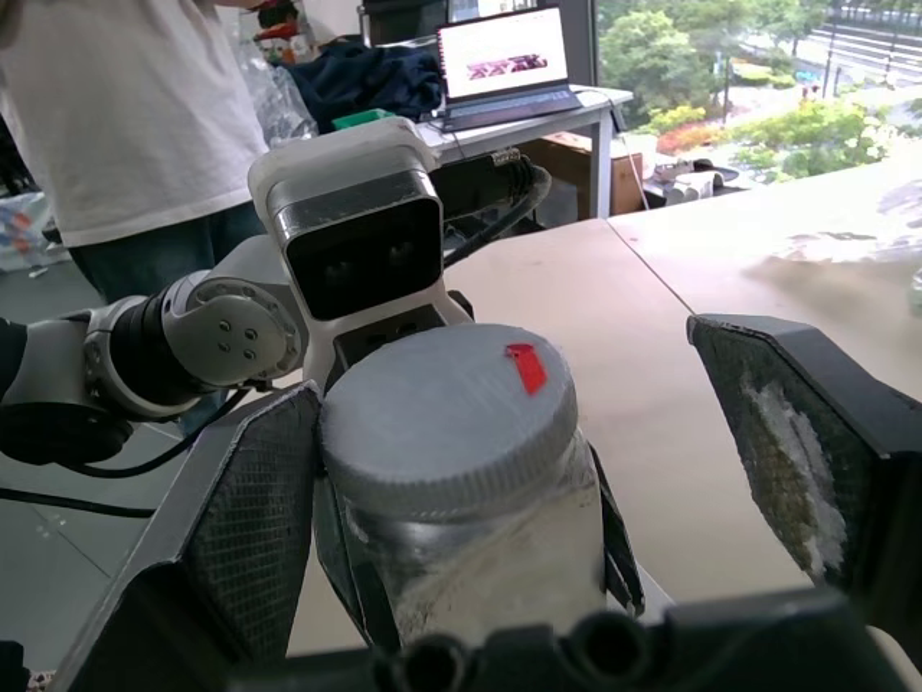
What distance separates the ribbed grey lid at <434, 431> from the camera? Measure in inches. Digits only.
3.7
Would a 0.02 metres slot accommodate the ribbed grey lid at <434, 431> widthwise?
no
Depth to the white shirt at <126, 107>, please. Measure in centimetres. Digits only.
93.0
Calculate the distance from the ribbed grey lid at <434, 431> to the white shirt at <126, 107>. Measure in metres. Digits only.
1.080
